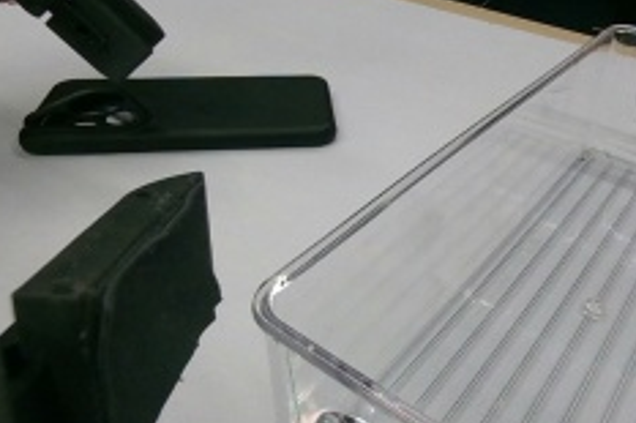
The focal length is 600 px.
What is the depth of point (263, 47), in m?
0.447
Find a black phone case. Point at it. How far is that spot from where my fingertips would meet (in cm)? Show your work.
Where the fingertips would meet: pixel (436, 203), depth ≈ 11.2 cm
Black phone case: pixel (137, 115), depth ≈ 31.9 cm
Ahead = object depth − fingertip depth = 31.9 − 11.2 = 20.7 cm
Right of the fingertips ≈ -14.4 cm
Down from the fingertips ≈ -3.5 cm
Total distance = √(ahead² + right² + down²) = √(20.7² + (-14.4)² + (-3.5)²) = 25.5 cm
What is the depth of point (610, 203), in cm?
29.2
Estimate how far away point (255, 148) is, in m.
0.320
